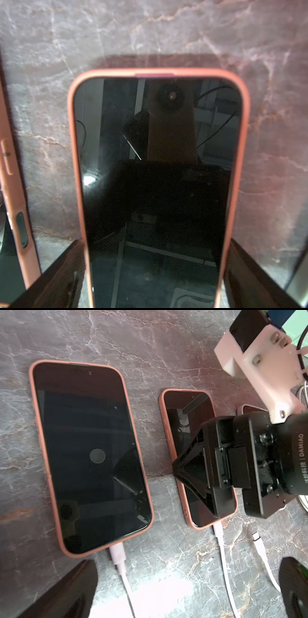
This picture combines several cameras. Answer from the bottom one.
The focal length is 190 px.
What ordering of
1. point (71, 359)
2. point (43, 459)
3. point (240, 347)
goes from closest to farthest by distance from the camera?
point (240, 347) < point (43, 459) < point (71, 359)

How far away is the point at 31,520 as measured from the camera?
15.8 centimetres

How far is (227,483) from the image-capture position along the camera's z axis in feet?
0.442

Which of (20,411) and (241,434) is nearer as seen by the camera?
(241,434)

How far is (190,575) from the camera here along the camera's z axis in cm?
19.4

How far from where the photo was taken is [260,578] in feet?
0.743

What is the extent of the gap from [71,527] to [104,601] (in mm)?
61

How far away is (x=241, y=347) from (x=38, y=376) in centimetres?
16.8

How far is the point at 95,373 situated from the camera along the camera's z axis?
0.190 m

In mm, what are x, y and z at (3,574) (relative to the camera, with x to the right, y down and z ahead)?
(-96, 67, 147)

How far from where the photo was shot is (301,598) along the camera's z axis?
69mm

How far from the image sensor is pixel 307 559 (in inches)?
10.59

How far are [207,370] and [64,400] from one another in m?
0.191

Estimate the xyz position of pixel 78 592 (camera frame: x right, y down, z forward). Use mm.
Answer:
(-31, 51, 89)

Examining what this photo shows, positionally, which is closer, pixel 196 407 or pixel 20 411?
pixel 20 411

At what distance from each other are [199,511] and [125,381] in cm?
15.4

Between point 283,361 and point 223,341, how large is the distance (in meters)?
0.057

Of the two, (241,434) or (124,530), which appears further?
(124,530)

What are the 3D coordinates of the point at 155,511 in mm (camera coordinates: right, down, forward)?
(3, 44, 193)

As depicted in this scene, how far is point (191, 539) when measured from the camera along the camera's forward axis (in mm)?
203

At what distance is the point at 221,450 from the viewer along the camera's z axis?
132 mm

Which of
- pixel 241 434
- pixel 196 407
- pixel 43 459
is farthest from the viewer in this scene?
pixel 196 407

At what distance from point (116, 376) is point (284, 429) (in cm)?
16.0
